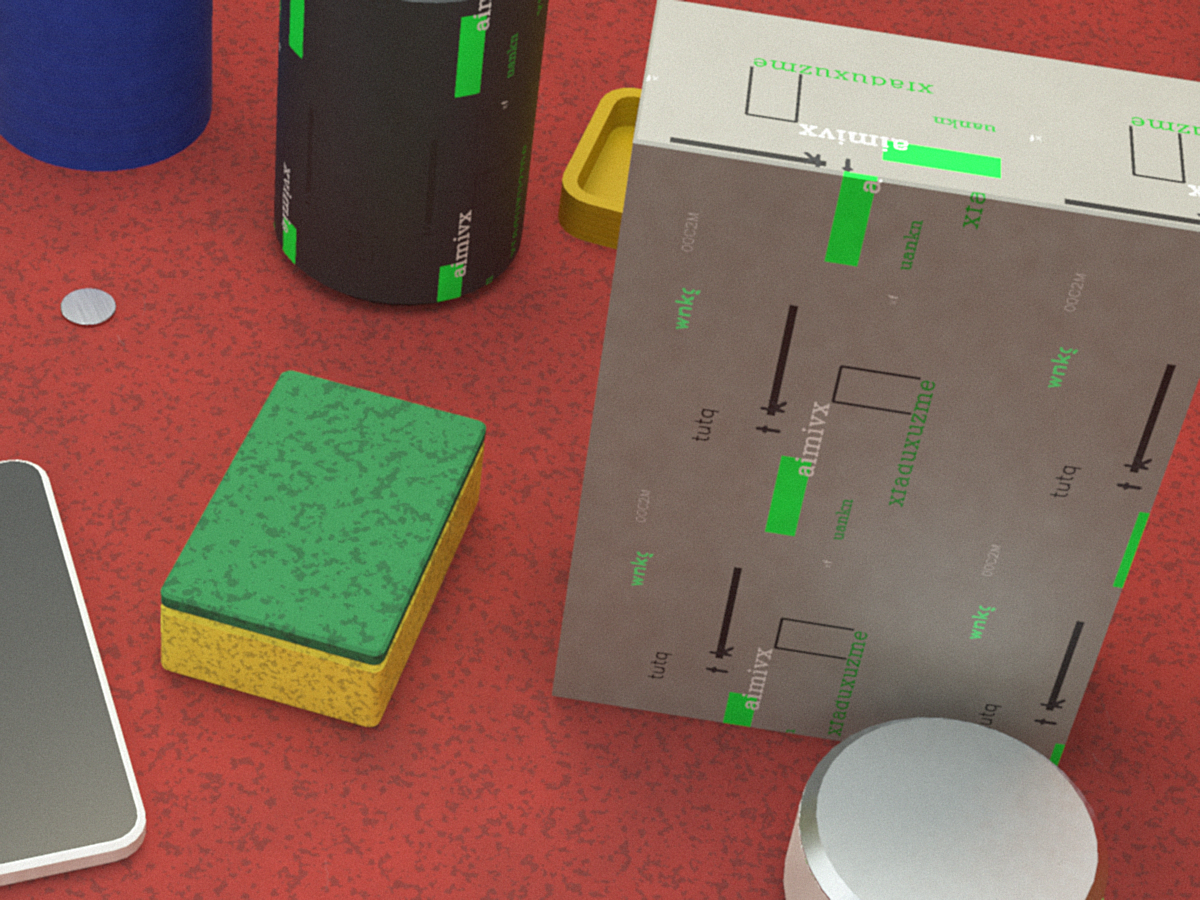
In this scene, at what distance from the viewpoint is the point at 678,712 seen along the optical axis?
75.3 cm

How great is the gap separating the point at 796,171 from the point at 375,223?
0.26 meters

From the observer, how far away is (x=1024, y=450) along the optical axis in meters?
0.67

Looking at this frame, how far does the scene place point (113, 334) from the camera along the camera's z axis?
0.85m

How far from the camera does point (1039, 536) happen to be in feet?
2.26

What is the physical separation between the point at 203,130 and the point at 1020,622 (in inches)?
14.95

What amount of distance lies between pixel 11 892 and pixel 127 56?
319mm

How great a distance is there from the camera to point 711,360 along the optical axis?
65.9cm

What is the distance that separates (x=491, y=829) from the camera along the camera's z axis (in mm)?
718

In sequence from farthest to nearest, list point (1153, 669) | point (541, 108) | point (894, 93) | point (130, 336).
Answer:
1. point (541, 108)
2. point (130, 336)
3. point (1153, 669)
4. point (894, 93)

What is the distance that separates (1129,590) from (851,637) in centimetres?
13.3

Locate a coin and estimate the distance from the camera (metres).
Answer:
(88, 308), 0.853 metres

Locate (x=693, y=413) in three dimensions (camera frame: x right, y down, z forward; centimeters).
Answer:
(2.5, -1.0, 67.2)

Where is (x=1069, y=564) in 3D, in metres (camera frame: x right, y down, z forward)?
(0.128, 0.031, 0.694)

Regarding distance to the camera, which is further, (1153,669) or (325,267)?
(325,267)

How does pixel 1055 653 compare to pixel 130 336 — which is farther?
pixel 130 336

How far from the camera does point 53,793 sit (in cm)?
70.0

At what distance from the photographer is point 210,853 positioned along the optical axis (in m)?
0.70
